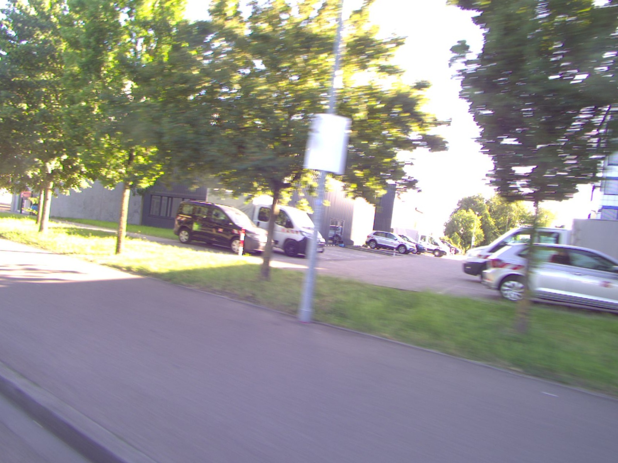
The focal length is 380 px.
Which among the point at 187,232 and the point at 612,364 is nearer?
the point at 612,364

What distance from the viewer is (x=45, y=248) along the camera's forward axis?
10666 mm

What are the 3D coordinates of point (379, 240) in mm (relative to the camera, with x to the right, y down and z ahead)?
(6278, 808, 34007)

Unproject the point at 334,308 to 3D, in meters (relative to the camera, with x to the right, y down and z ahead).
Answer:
(0.45, 1.31, 6.68)

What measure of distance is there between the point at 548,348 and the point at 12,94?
13626 millimetres

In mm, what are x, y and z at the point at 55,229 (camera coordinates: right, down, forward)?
(-10298, -60, 15381)

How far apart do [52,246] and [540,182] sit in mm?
11983

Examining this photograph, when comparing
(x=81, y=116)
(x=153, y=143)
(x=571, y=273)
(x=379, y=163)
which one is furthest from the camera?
(x=81, y=116)

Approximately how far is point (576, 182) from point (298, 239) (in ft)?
40.8

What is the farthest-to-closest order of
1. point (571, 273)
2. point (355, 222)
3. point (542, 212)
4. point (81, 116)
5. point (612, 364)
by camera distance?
point (355, 222) > point (81, 116) > point (571, 273) > point (542, 212) > point (612, 364)

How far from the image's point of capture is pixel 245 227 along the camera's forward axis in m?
13.2

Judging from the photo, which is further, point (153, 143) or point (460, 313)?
point (460, 313)

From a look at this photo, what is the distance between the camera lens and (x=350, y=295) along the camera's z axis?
7.52 metres

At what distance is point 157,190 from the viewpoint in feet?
87.2

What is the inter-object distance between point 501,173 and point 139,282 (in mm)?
6715

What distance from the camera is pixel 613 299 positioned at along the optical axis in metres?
8.04

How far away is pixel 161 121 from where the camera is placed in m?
6.30

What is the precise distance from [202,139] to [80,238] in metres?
9.26

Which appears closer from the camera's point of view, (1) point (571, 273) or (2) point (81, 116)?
(1) point (571, 273)

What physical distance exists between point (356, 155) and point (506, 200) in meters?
2.37

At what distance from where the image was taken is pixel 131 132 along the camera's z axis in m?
6.60

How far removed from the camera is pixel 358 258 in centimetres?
2147

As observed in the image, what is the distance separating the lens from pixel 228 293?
718 cm
